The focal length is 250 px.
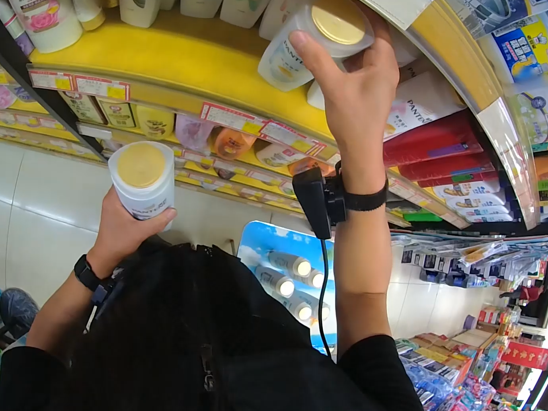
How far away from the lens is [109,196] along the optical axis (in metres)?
0.24

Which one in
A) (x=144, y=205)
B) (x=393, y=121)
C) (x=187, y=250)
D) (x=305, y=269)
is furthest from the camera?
(x=305, y=269)

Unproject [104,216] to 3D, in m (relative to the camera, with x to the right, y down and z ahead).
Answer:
(-0.202, 0.013, 0.242)

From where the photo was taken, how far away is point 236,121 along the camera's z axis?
1.102ft

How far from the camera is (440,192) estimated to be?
0.49 m

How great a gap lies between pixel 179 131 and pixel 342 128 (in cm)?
37.8

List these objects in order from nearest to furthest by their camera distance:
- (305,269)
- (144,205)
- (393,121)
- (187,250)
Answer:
(144,205) → (393,121) → (187,250) → (305,269)

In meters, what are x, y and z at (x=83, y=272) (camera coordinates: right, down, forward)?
(-0.234, 0.086, 0.228)

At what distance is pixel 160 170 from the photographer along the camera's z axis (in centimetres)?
19.3

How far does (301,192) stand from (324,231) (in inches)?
1.93

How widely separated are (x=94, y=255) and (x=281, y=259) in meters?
0.60

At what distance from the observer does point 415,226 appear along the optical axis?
33.56 inches

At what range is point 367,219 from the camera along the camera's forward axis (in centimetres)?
23.6

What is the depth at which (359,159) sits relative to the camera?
19.6cm

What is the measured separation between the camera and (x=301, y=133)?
0.35m

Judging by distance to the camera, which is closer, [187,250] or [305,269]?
[187,250]

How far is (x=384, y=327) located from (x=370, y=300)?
42mm

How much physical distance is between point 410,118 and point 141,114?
0.44 metres

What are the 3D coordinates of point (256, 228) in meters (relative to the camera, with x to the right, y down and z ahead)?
(-0.062, 0.083, 0.867)

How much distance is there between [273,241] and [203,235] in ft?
1.66

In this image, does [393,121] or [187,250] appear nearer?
[393,121]

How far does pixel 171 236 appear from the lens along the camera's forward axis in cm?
122.5

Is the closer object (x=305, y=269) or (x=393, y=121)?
(x=393, y=121)
